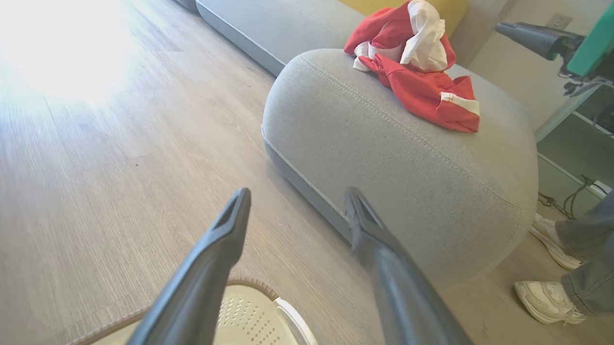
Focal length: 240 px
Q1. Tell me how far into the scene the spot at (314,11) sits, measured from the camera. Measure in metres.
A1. Looks like 0.893 metres.

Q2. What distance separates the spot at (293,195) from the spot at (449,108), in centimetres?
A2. They're about 43.0 centimetres apart.

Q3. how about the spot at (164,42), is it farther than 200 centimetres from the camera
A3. no

